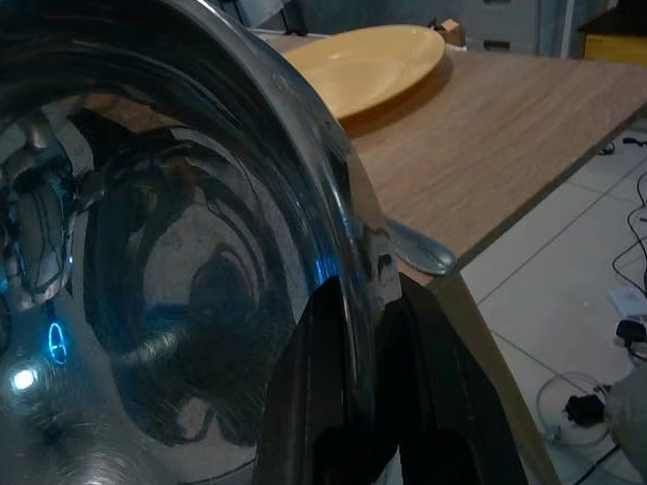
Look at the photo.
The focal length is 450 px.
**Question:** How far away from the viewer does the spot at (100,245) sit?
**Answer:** About 14.4 cm.

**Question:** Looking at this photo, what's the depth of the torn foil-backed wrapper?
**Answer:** I'd need a view that shows the torn foil-backed wrapper, and this one doesn't.

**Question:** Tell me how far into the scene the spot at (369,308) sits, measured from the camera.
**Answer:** It's about 7.2 cm away.

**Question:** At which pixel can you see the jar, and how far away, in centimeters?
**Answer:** I don't see a jar.

